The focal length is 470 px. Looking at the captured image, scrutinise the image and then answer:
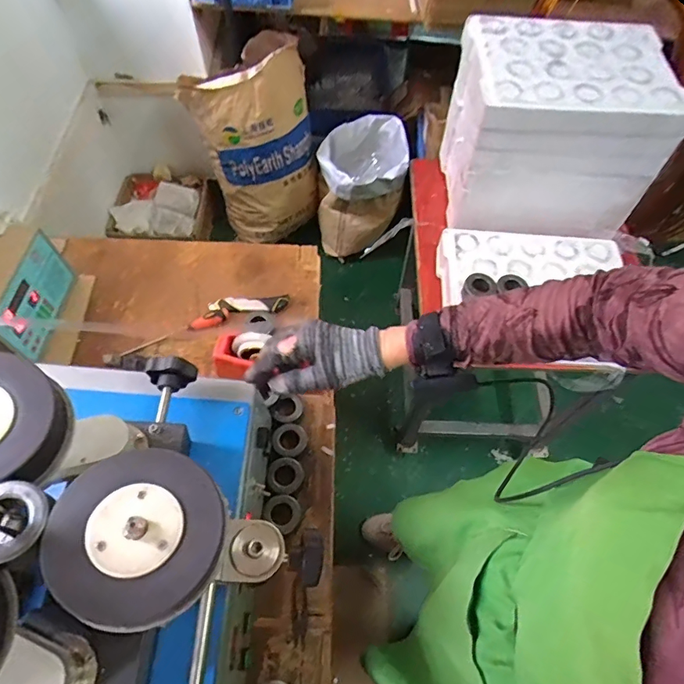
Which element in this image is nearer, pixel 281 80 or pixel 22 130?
pixel 22 130

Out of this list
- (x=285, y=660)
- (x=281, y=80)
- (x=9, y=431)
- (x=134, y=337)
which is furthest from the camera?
(x=281, y=80)

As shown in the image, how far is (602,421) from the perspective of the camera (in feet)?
4.957

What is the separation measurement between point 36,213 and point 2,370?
3.588 ft

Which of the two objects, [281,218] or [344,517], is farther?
[281,218]

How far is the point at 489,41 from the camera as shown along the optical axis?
0.872 m

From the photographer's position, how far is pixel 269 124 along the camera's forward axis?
152.9 centimetres

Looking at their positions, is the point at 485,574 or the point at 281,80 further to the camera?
the point at 281,80

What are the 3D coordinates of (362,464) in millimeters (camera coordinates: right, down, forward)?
(64, 376, 1426)

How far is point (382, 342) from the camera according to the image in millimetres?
475

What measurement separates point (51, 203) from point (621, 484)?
207.9cm

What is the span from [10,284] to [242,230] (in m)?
1.047

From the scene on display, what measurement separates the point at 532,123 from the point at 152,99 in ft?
4.319

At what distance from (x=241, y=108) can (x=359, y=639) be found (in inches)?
60.63

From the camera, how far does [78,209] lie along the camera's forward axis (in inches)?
73.48

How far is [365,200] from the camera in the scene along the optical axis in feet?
5.587

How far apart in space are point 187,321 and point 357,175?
1053 mm

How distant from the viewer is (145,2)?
53.91 inches

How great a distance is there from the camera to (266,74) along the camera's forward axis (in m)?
1.406

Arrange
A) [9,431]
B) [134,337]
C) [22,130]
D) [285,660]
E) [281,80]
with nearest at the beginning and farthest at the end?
[9,431] < [285,660] < [134,337] < [22,130] < [281,80]

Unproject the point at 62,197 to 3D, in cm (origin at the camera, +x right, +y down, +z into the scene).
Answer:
(-104.3, -54.1, 182.3)

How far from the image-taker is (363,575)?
1266mm

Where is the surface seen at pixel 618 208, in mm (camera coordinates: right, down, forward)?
(586, -282, 971)
